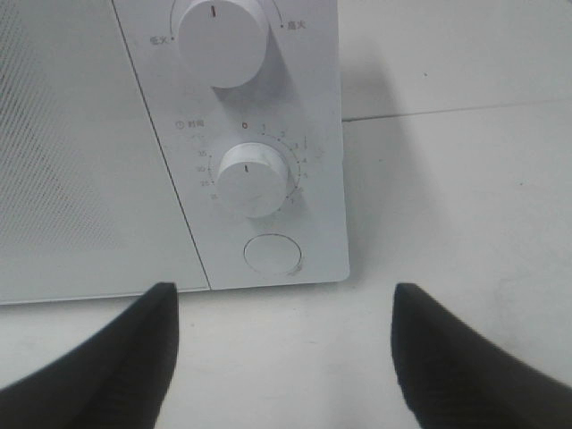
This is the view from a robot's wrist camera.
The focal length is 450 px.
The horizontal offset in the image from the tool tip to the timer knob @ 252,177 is 15 mm to the left.
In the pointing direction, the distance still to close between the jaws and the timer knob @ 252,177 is 108 mm.
